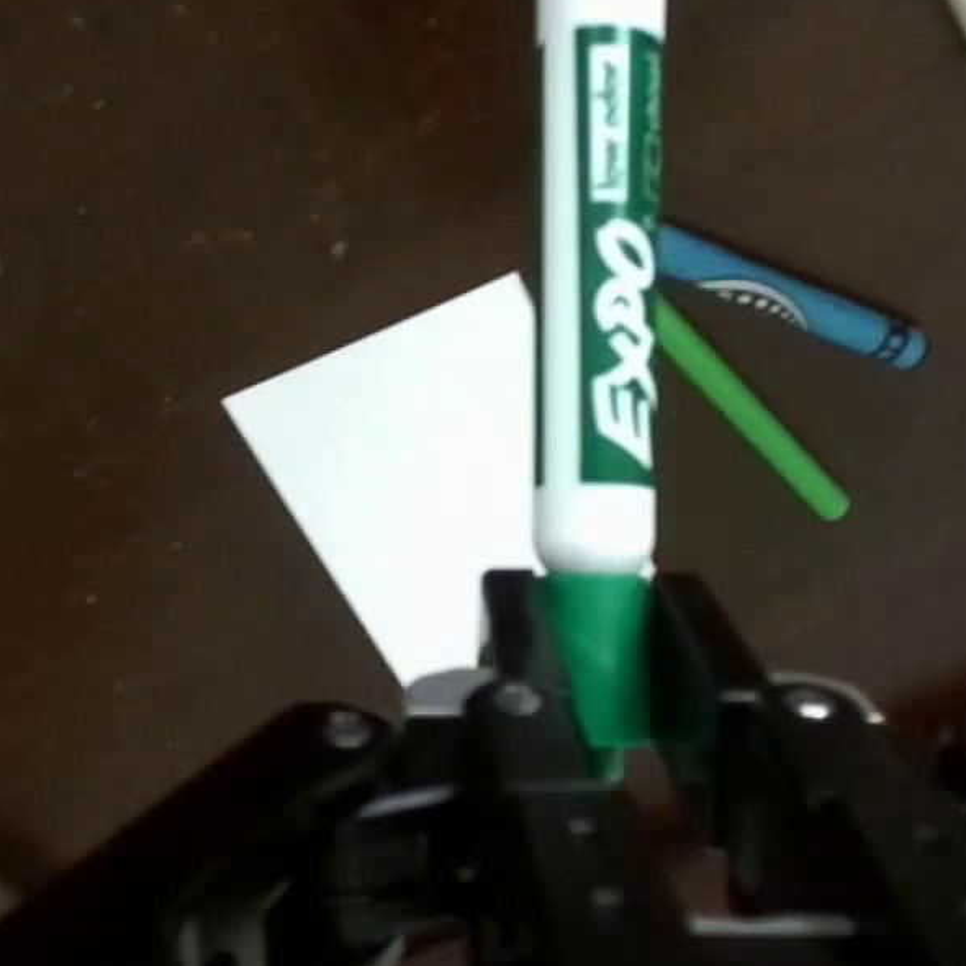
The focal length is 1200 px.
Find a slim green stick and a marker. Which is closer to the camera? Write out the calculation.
Slim green stick: at (708, 374), depth ≈ 25.5 cm
Marker: at (583, 234), depth ≈ 15.6 cm
Depths: 15.6 < 25.5
Closer to the camera: marker
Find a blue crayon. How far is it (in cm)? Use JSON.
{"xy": [699, 262], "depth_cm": 24.2}
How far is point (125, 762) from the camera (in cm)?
33.2
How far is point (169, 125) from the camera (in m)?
0.234
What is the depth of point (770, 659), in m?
0.304
